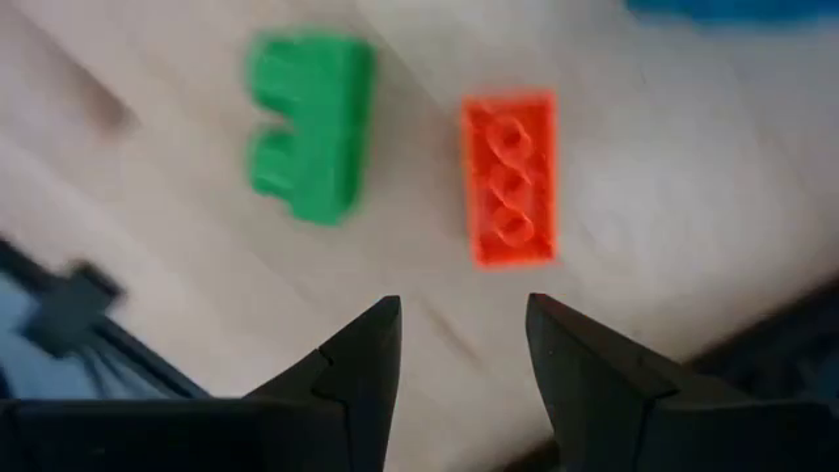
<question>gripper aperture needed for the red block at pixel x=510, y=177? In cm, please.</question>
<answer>3.4 cm wide.</answer>
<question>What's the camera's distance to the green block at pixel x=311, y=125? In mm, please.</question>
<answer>Roughly 140 mm.</answer>
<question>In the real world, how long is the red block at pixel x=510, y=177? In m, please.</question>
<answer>Maybe 0.064 m.</answer>
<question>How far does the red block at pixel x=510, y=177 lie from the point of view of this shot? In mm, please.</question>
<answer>I'd estimate 156 mm.</answer>
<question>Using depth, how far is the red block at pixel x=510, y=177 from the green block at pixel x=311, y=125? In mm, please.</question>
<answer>Estimated: 73 mm.</answer>
